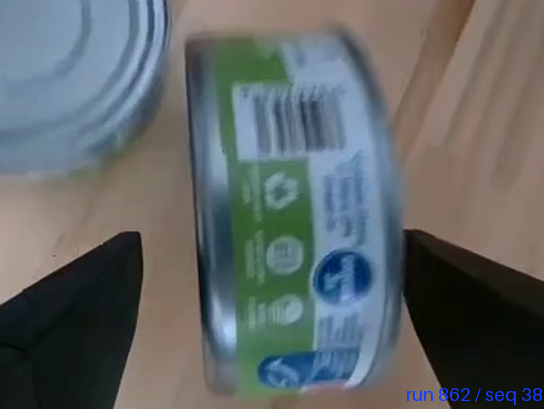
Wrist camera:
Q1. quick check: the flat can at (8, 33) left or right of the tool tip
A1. left

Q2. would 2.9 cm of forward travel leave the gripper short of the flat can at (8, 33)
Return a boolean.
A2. true

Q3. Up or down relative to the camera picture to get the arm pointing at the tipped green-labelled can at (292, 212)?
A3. up

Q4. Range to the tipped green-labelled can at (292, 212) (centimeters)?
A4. approx. 7.8 cm

